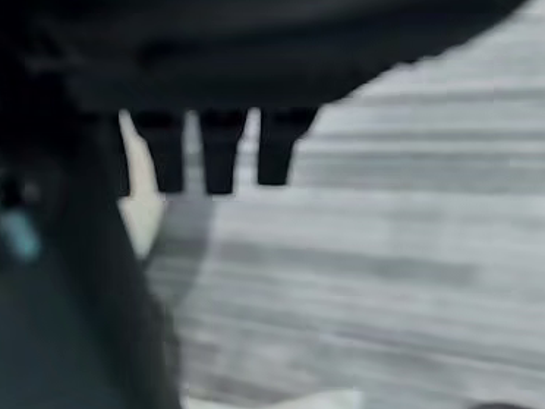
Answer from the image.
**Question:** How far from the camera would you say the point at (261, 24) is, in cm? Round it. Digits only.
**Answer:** 6

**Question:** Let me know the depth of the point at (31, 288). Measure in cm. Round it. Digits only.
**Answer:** 6

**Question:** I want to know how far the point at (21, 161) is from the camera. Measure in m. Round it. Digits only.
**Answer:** 0.06

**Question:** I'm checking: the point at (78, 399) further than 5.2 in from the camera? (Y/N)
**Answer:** N

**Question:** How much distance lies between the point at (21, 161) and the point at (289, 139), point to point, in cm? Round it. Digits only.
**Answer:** 8

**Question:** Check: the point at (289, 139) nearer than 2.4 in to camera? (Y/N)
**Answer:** N

